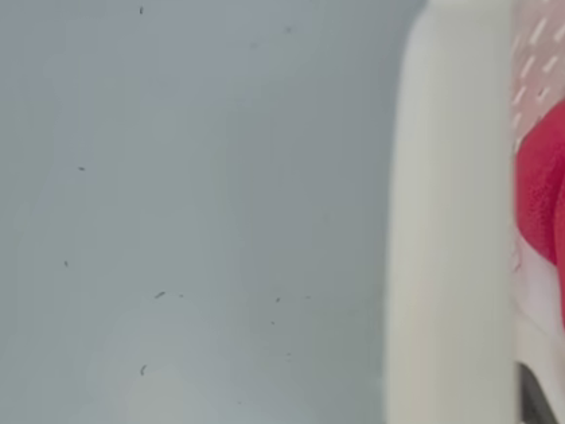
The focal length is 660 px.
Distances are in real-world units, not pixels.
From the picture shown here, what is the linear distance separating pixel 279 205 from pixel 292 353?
0.05 metres

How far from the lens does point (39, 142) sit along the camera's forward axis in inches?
9.35

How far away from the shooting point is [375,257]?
0.21 meters

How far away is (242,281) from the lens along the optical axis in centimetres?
22.2

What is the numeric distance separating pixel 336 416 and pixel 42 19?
6.03 inches

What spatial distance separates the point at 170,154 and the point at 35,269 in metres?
0.06

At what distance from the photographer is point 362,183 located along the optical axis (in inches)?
8.64

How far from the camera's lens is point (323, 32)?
22.8 cm

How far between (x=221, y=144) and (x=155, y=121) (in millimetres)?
21

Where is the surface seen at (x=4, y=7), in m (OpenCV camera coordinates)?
(-0.081, -0.061, 0.245)

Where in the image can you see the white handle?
(449,222)

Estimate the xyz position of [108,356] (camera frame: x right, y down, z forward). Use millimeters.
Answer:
(-54, 46, 225)

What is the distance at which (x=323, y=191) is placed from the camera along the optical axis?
0.22 metres

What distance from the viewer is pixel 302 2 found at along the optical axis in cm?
23.0

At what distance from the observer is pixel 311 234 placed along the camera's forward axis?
0.722 ft
